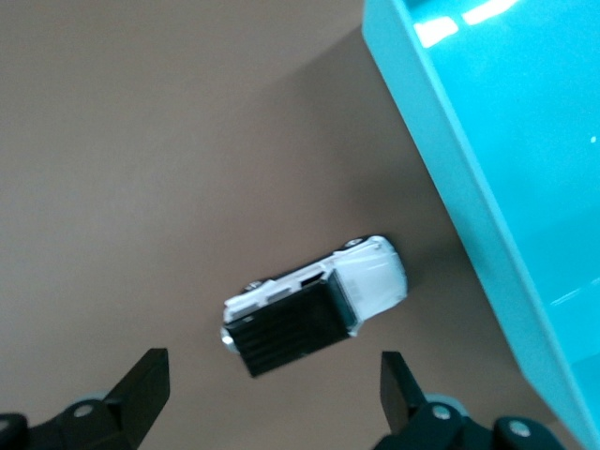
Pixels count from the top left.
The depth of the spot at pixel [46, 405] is 288 millimetres.
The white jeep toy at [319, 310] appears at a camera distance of 227 millimetres.
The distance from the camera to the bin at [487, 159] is 253 millimetres.
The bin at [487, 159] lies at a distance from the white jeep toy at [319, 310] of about 158 millimetres.
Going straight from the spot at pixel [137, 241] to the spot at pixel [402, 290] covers 195 millimetres.
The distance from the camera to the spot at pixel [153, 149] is 258 millimetres.
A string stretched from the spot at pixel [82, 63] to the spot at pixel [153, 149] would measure 76 millimetres.
